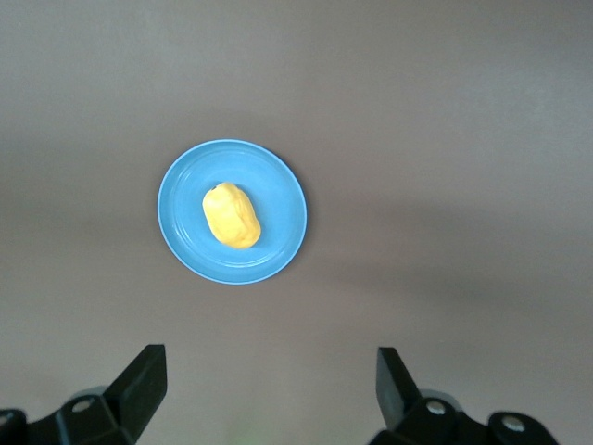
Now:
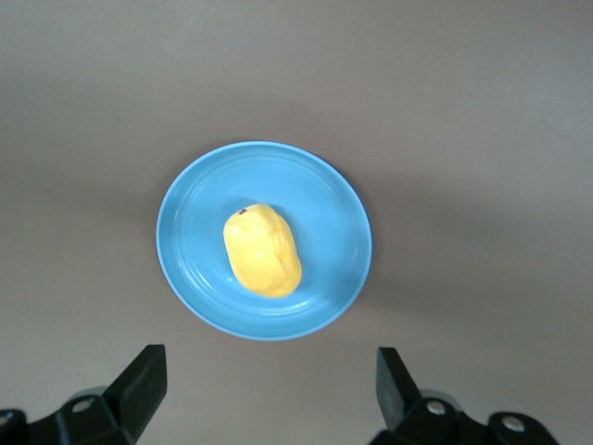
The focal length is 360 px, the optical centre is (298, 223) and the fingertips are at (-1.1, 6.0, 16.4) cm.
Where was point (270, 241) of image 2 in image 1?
[233, 205]
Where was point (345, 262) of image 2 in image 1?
[291, 223]
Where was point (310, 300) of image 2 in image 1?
[269, 254]
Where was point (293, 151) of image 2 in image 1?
[245, 145]
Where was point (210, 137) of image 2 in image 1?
[189, 142]
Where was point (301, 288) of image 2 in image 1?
[262, 245]
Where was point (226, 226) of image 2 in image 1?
[204, 199]
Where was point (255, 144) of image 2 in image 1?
[220, 141]
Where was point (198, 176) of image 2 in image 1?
[184, 167]
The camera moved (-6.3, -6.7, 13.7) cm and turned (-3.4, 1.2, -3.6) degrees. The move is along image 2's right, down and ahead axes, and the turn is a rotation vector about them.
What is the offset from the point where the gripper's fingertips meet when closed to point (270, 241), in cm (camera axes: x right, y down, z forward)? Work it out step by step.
Same point in image 1: (233, 205)
Lens distortion: small
With the camera's turn undone = (233, 205) rotated by (3.4, -1.2, 3.6) degrees = (227, 179)
Shift in y = 179 − 241 = -62 px
Pixels from centre = 179 − 223 = -44 px
Depth = (focal length × move down − pixels from centre × move ahead) / shift = (360 × (-6.7) − (-44) × 13.7) / (-62) = (-2412 − (-602.8)) / (-62) = -1809.2 / (-62) = 29.2 cm
Right of the camera = (x − centre x) × depth / focal length = (270 − 298) × 29.2 / 360 = -2.3 cm
Down from the camera = (y − centre y) × depth / focal length = (241 − 223) × 29.2 / 360 = 1.5 cm
Offset = (right, down, depth) − fingertips = (-2.3, 1.5, 29.2) − (-1.1, 6.0, 16.4) = (-1.2, -4.5, 12.8) cm
Between the fingers? no
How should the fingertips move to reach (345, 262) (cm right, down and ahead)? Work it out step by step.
Same point in image 1: (291, 223)
Lens distortion: small
With the camera's turn undone = (291, 223) rotated by (3.4, -1.2, 3.6) degrees = (284, 201)
Shift in x = 284 − 345 = -61 px
Pixels from centre = 284 − 298 = -14 px
Depth = (focal length × move right − pixels from centre × move ahead) / shift = (360 × (-6.3) − (-14) × 13.7) / (-61) = (-2268 − (-191.8)) / (-61) = -2076.2 / (-61) = 34.0 cm
Right of the camera = (x − centre x) × depth / focal length = (345 − 298) × 34.0 / 360 = 4.4 cm
Down from the camera = (y − centre y) × depth / focal length = (262 − 223) × 34.0 / 360 = 3.7 cm
Offset = (right, down, depth) − fingertips = (4.4, 3.7, 34.0) − (-1.1, 6.0, 16.4) = (5.5, -2.3, 17.6) cm
Between the fingers? no
